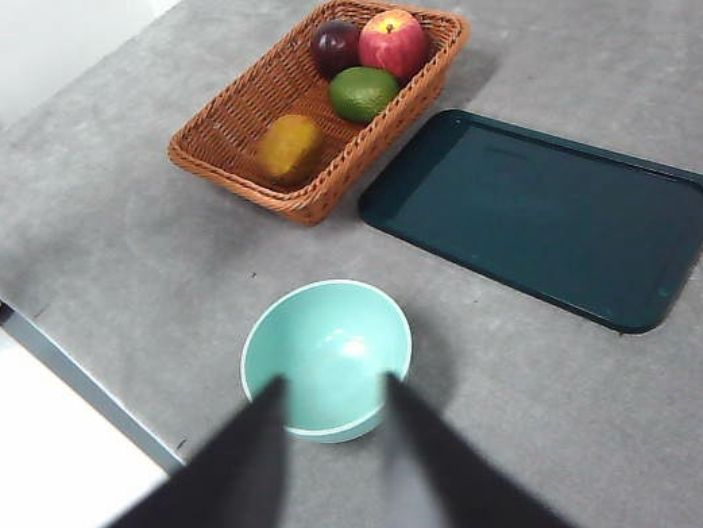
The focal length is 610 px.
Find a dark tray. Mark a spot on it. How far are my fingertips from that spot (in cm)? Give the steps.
Where the fingertips would meet: pixel (336, 393), depth ≈ 12.3 cm
Dark tray: pixel (595, 231), depth ≈ 48.6 cm
Forward = object depth − fingertip depth = 48.6 − 12.3 = 36.3 cm
Right of the fingertips ≈ 20.9 cm
Down from the fingertips ≈ -4.2 cm
Total distance = √(forward² + right² + down²) = √(36.3² + 20.9² + (-4.2)²) = 42.1 cm
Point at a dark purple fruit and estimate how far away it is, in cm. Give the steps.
Position in the image: (335, 45)
Edge pixels: (310, 48), (357, 50)
Size in pixels = √((357 − 310)² + (50 − 48)²) = 47 px
True size ≈ 5.2 cm
Depth = focal length × true size / size in pixels = 610 × 5.2 / 47 = 67.5 cm
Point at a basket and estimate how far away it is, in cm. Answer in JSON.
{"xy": [215, 146], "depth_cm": 63.0}
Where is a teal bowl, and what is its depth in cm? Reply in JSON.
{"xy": [331, 335], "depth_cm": 46.3}
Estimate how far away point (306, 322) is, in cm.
45.8
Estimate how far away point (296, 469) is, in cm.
42.5
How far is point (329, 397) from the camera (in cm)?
44.6
